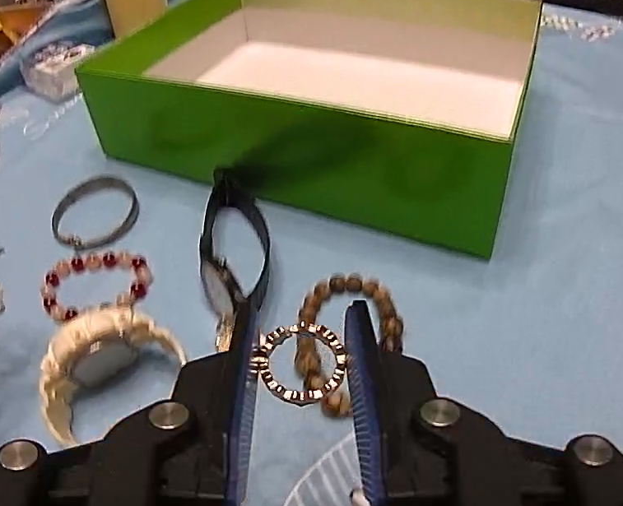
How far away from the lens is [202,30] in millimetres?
398

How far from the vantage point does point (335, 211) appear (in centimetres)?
27.7

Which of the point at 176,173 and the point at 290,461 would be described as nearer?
the point at 290,461

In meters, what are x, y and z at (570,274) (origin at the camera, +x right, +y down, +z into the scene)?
(0.134, 0.014, 0.239)

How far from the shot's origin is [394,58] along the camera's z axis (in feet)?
1.336

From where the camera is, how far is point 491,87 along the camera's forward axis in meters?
0.367

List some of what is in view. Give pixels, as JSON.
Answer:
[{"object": "rhinestone ring", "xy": [299, 363]}]

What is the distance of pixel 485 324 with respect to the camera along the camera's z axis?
22.6 cm

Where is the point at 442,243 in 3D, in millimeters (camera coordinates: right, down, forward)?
(68, -4, 258)

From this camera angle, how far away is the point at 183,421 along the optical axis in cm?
7.8

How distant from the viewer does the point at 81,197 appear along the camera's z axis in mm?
317

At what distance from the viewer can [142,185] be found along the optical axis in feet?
1.051

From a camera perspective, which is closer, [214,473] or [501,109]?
[214,473]

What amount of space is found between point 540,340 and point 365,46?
30.0 centimetres

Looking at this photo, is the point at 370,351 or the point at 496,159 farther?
the point at 496,159

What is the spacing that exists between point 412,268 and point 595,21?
436mm

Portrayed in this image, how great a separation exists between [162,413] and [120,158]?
297 millimetres

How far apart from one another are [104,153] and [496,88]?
0.305 meters
